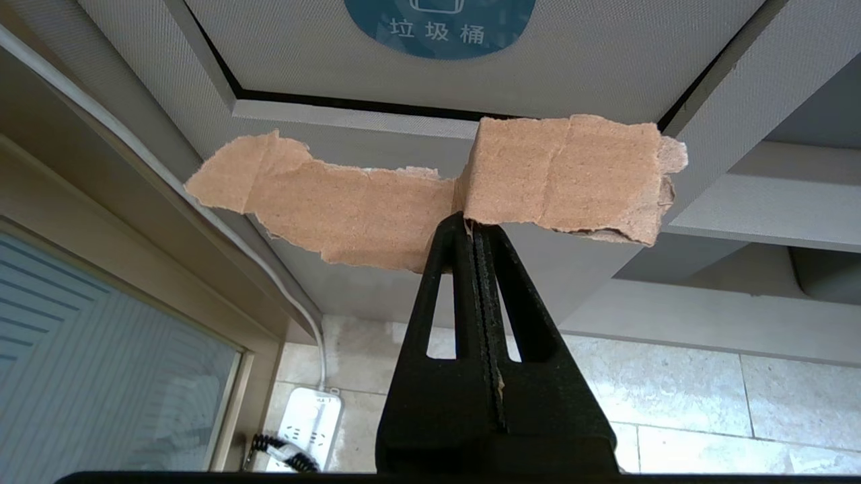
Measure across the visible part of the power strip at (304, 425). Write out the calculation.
True size ≈ 9.2 cm
Edge pixels: (282, 419), (335, 434)
Size in the image = √((335 - 282)² + (434 - 419)²) = 55 px
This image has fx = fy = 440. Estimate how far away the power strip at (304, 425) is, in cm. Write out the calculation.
Depth = focal length · true size / size in the image = 440 · 9.2 / 55 = 73.6 cm
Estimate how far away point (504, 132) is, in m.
0.108
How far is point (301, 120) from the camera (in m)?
0.286
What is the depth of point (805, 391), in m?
0.754
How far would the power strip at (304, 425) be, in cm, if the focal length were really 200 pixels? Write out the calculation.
Depth = focal length · true size / size in the image = 200 · 9.2 / 55 = 33.5 cm
